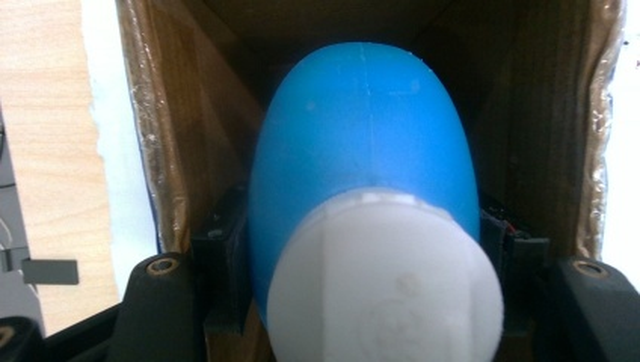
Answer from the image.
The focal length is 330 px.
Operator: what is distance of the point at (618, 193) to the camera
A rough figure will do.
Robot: About 235 mm.
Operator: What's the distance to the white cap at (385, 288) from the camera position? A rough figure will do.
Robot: About 53 mm.
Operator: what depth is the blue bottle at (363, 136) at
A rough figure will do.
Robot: About 68 mm.
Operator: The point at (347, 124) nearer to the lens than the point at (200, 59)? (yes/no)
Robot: Yes.
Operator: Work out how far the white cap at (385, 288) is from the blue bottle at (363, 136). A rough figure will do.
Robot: About 31 mm.
